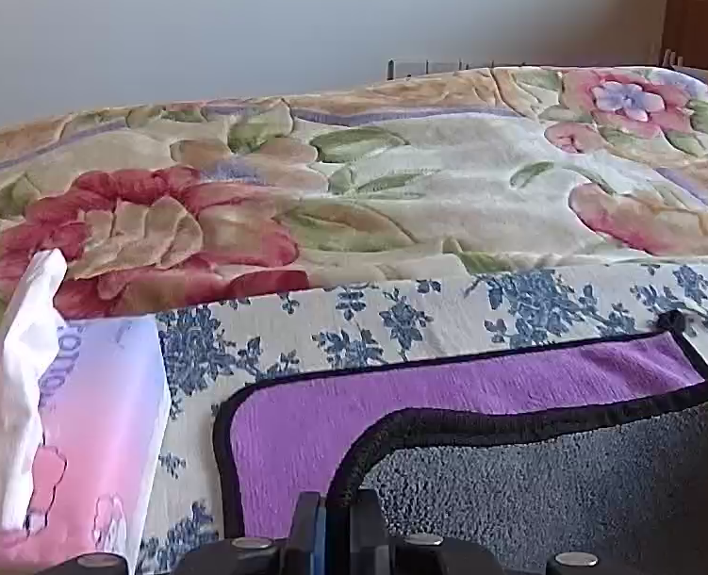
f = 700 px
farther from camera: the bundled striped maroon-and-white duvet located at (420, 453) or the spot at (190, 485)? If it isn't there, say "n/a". n/a
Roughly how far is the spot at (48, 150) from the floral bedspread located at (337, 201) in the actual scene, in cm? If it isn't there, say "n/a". 32.4 cm
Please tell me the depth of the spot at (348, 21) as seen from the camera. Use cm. 147.0 cm
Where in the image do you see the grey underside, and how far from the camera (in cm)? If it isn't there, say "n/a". (665, 503), 19.3 cm
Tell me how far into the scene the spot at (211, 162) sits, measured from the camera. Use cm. 66.6 cm
